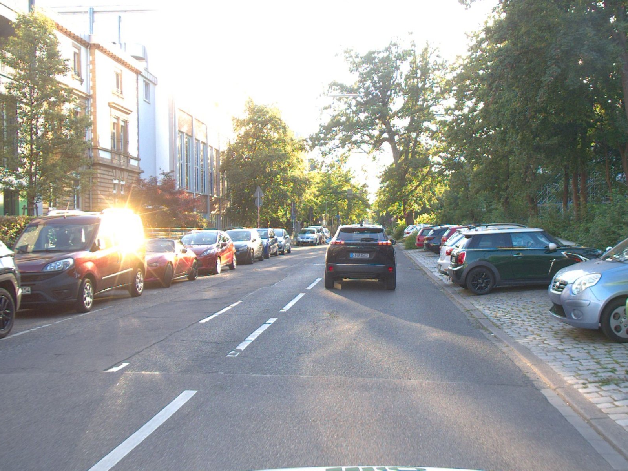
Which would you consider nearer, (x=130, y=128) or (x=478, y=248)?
(x=478, y=248)

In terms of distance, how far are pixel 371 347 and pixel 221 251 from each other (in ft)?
48.2

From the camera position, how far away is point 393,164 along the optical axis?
6484cm

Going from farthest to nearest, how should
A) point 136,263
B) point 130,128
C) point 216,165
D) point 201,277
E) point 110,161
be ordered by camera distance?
point 216,165
point 130,128
point 110,161
point 201,277
point 136,263

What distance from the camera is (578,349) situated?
25.1 feet

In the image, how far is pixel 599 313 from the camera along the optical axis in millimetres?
7974

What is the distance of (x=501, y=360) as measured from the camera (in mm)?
7191

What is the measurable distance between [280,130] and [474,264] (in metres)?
46.3

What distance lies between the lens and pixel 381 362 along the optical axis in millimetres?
7053

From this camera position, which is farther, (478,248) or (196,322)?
(478,248)

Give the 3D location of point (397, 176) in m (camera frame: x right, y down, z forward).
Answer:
(7.68, -5.14, 57.99)

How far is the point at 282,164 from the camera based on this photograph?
2230 inches

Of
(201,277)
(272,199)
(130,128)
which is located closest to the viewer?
(201,277)

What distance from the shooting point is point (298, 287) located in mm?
15724

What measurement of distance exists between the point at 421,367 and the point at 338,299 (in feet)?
20.7

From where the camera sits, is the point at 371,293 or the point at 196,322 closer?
the point at 196,322

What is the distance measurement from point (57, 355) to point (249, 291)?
7.16 meters

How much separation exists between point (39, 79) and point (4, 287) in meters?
16.5

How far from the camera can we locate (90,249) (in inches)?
492

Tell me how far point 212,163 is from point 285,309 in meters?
50.8

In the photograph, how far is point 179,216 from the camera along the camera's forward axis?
37.0 meters

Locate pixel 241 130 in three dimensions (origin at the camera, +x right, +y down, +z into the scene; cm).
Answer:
(-688, -956, 6103)

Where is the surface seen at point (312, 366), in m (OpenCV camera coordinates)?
(-0.02, 1.35, 6.85)
